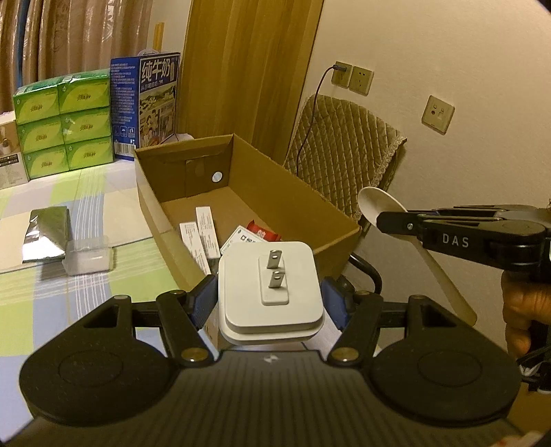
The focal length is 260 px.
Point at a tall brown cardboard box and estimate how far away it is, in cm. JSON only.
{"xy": [222, 174], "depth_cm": 55.9}
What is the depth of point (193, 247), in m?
0.326
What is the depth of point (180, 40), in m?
0.636
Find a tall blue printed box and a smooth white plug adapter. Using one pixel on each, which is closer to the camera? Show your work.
Tall blue printed box: at (144, 81), depth ≈ 50.7 cm
Smooth white plug adapter: at (264, 304), depth ≈ 12.6 cm
Compare the depths: 12.6 < 50.7
Answer: smooth white plug adapter
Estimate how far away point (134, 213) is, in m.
0.460
